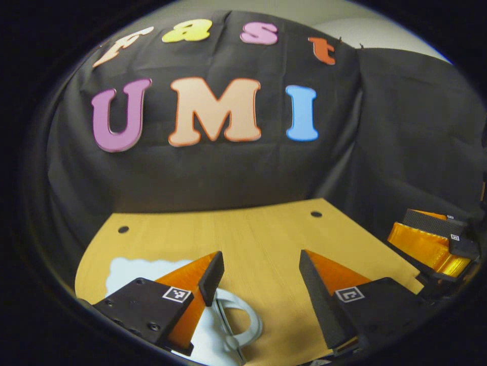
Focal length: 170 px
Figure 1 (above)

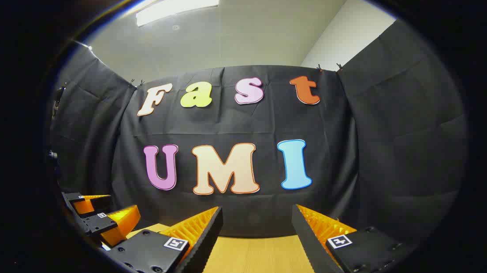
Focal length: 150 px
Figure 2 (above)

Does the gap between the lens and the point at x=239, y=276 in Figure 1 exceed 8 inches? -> yes
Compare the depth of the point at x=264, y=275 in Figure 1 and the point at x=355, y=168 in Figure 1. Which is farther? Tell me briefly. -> The point at x=355, y=168 in Figure 1 is deeper.
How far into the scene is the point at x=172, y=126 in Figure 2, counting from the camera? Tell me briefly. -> Roughly 34.0 inches from the viewpoint.
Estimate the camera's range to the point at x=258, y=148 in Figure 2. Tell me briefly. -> Around 32.0 inches.
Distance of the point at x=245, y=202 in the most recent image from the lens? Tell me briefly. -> Around 27.7 inches.
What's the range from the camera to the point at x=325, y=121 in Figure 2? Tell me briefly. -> Roughly 33.1 inches.
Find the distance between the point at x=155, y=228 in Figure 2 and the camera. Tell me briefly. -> It's 23.7 inches away.
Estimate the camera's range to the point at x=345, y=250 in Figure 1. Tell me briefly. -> Approximately 16.3 inches.
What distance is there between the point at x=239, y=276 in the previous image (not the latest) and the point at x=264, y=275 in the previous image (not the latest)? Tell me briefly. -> 2.7 inches or so.
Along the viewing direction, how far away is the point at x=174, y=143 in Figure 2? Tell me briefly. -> I'd say 32.2 inches.
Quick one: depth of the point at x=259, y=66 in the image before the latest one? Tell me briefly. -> Around 19.2 inches.
